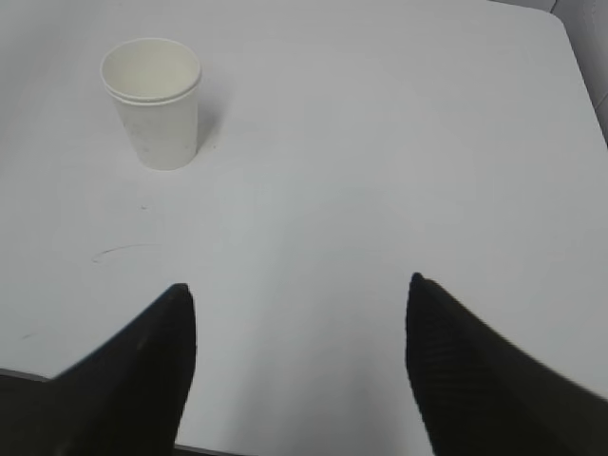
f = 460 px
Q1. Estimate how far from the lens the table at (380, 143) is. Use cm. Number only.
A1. 45.2

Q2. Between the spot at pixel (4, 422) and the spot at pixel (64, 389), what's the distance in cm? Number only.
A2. 1.0

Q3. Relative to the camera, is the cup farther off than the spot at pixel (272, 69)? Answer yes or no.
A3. no

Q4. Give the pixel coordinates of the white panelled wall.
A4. no white panelled wall in this image

